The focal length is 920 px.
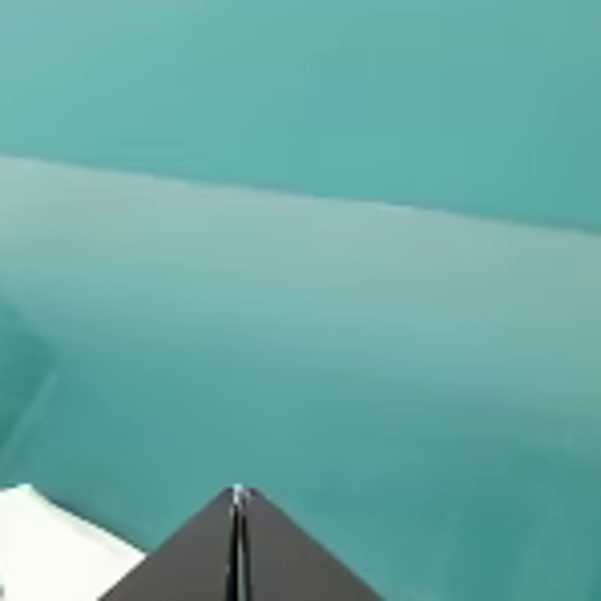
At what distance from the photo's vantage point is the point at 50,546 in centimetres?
59.4

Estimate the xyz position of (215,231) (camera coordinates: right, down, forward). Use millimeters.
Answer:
(-68, -55, 750)

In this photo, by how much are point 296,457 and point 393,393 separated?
0.255ft

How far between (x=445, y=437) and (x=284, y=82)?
0.379 metres

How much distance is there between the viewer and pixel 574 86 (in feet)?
2.445

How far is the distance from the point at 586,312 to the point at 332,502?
0.678 feet

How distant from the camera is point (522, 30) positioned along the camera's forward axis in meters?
0.797

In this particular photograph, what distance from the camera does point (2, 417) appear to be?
2.265ft

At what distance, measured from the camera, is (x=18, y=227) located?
81.0cm

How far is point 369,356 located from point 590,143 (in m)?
0.229

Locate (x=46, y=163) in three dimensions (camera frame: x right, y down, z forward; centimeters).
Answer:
(-23.6, -12.8, 85.1)

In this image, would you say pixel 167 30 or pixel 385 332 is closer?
pixel 385 332

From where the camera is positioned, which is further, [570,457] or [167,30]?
[167,30]

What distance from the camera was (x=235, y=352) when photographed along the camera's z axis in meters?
0.674

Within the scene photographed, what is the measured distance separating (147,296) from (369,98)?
24.9 cm

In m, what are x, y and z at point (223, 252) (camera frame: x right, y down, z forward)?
(-0.061, -0.038, 0.735)

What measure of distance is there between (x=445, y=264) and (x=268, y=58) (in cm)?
29.4

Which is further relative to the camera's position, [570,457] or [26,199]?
[26,199]

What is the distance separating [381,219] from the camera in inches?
28.15

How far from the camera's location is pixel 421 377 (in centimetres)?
62.8

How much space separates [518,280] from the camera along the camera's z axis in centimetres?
65.6
